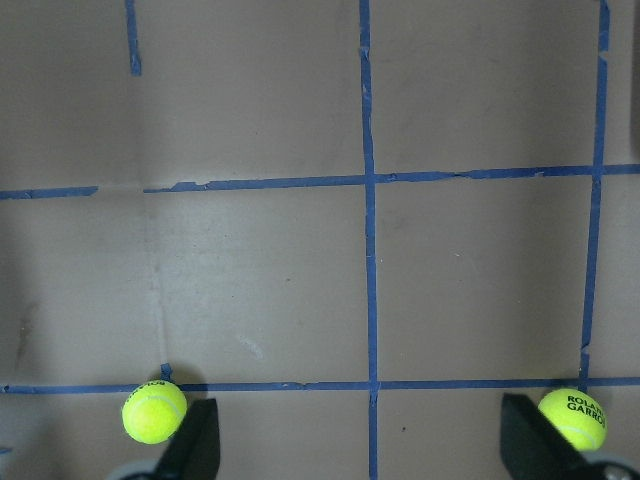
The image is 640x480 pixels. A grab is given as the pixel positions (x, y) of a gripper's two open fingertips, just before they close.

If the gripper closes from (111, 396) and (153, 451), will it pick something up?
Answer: No

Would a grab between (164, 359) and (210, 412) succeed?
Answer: No

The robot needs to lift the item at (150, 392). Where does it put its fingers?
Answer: [[125, 386], [184, 428]]

